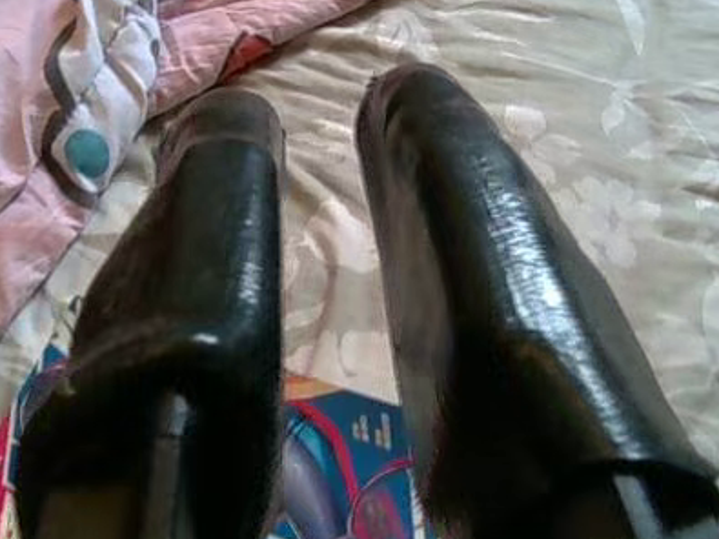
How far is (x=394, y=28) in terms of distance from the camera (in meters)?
0.476

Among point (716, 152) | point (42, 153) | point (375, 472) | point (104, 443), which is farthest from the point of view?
point (716, 152)

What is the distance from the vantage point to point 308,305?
361 mm

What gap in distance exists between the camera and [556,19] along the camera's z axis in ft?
1.608

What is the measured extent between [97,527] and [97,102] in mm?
345

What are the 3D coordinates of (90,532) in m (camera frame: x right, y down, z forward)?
(-0.026, 0.025, 0.068)

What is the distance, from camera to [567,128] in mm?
437

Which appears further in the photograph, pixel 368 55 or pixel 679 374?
pixel 368 55

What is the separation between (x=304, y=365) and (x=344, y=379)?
2.0 cm

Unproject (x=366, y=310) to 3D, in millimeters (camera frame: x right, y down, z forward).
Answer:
(3, 20, 362)

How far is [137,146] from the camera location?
407 millimetres

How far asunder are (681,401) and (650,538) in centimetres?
30.4

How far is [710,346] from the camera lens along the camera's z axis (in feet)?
1.191

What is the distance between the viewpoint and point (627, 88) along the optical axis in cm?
45.8

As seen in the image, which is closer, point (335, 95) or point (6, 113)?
point (6, 113)

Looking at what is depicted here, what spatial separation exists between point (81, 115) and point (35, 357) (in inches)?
5.01

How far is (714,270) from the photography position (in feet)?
1.270

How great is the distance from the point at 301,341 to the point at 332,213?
7.9 centimetres

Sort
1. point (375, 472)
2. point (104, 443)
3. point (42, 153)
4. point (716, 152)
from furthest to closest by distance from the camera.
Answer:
point (716, 152) → point (42, 153) → point (375, 472) → point (104, 443)

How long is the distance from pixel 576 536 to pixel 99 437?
0.048 meters

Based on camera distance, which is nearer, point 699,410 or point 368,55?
point 699,410

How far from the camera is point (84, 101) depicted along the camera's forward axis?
369mm

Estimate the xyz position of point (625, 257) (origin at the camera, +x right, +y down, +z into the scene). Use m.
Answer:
(0.139, -0.007, 0.390)
